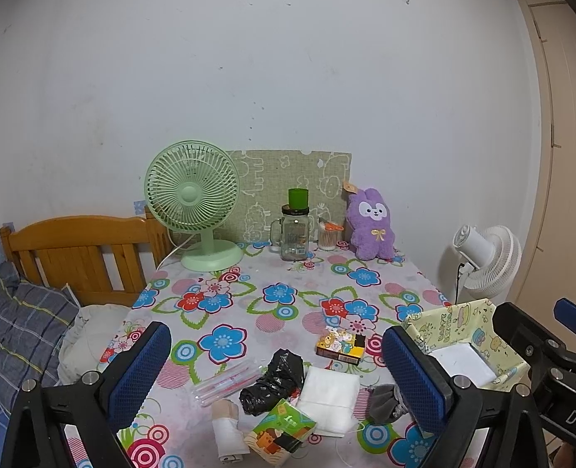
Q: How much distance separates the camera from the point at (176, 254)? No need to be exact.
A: 71 cm
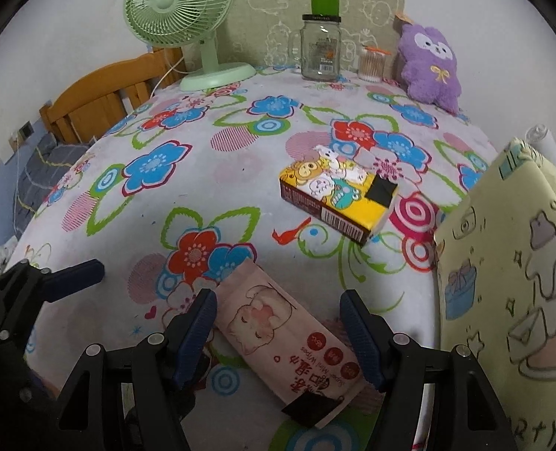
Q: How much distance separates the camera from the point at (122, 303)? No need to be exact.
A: 12 cm
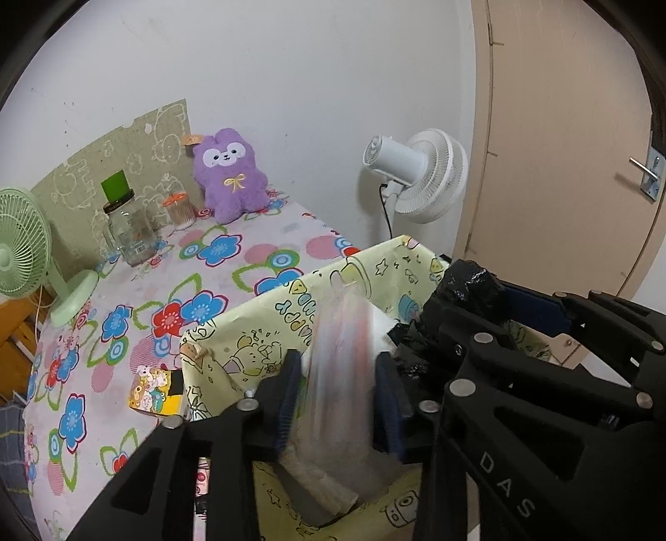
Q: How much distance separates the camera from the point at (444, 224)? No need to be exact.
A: 116 cm
